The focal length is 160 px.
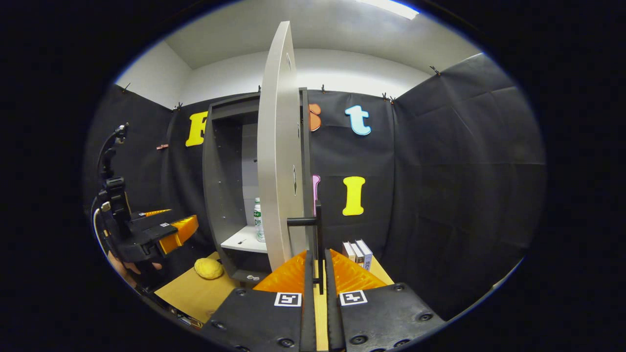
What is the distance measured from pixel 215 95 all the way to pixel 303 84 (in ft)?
2.307

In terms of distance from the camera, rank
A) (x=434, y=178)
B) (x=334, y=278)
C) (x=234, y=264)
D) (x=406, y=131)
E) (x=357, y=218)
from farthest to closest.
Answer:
(x=357, y=218) > (x=406, y=131) > (x=434, y=178) > (x=234, y=264) > (x=334, y=278)

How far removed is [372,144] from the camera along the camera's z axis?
3.175ft

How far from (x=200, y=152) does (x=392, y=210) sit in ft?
4.340

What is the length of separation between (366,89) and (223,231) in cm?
133.6

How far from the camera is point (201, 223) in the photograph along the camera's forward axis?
75.5 cm

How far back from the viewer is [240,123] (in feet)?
1.700

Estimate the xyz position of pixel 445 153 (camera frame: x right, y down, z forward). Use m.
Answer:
(0.620, -0.138, 0.538)

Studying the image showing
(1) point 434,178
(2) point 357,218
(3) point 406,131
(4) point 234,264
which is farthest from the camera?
(2) point 357,218

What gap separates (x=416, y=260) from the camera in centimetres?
66.1

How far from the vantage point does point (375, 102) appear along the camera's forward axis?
96.3 centimetres

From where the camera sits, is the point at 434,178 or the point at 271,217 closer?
the point at 271,217

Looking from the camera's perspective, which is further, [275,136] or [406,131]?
[406,131]

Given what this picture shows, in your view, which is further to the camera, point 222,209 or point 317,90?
point 317,90

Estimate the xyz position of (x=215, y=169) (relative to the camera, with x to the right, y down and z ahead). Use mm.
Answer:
(-322, -38, 443)

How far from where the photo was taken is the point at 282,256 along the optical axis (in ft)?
0.327

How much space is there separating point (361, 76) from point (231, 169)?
1231 millimetres

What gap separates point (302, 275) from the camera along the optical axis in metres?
0.089

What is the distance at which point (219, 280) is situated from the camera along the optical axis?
0.458 m

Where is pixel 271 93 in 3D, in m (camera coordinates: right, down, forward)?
(-0.030, -0.068, 0.091)

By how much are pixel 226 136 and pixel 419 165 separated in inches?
37.59

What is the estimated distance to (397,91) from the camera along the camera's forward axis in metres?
0.998

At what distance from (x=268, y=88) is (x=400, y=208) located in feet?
3.466
